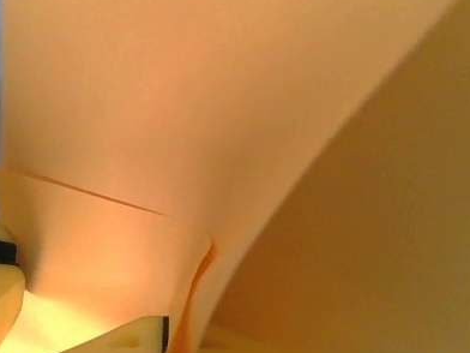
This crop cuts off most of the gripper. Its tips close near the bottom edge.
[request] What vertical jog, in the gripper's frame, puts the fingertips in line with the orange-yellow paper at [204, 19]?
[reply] 6.0 cm up
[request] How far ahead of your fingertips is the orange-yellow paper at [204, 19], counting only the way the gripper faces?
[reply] 1.0 cm
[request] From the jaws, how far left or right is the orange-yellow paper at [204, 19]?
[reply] 0.5 cm right
